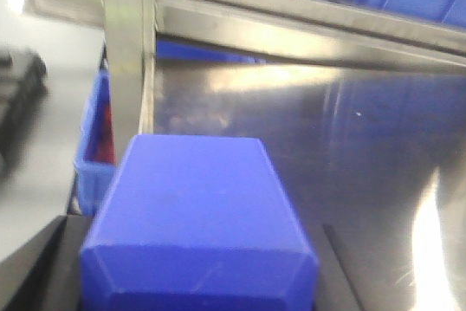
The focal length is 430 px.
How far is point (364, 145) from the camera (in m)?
0.467
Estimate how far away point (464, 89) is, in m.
0.580
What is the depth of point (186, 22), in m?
0.545
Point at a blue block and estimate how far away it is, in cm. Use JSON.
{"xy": [200, 259], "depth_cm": 7.4}
